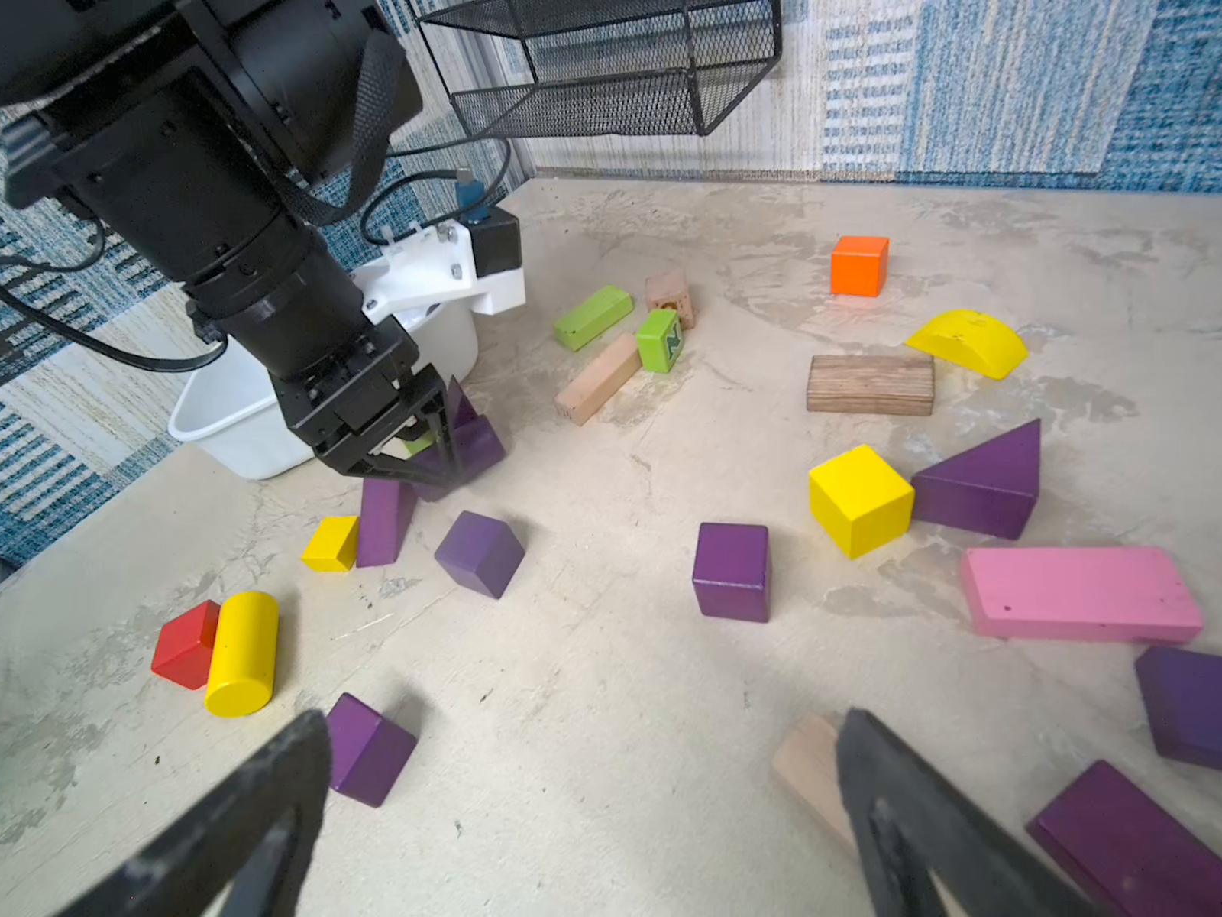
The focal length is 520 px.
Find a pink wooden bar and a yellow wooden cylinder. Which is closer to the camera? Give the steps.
Pink wooden bar: at (1078, 595), depth: about 18.5 cm
Yellow wooden cylinder: at (242, 653), depth: about 27.7 cm
Comparison: 18.5 < 27.7
Closer: pink wooden bar
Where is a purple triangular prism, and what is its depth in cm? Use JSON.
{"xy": [979, 488], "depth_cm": 20.7}
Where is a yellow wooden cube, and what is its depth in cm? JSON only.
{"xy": [861, 498], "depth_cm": 21.9}
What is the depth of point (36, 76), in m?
0.151
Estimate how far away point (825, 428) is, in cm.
28.6
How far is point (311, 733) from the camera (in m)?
0.090
